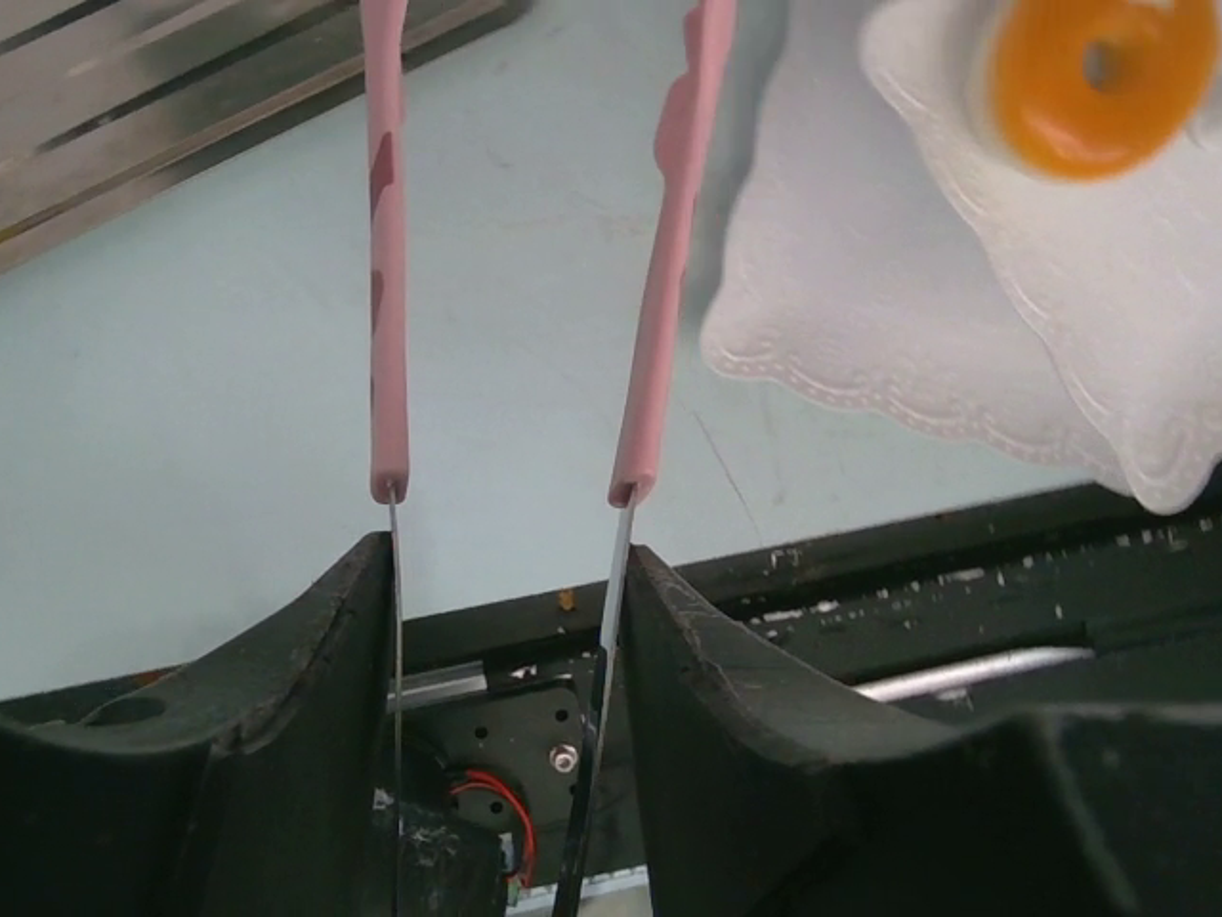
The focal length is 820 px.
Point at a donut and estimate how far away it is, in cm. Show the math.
Pixel: (1093, 75)
Edges: (978, 90), (1207, 90)
Size in pixels = 1207 - 978 = 229 px
Physical size: about 6.6 cm
Distance from the camera = focal length * physical size / size in pixels = 820 * 6.6 / 229 = 23.6 cm
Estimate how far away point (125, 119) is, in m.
0.363
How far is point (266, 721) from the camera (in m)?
0.073
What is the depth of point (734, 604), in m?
0.421
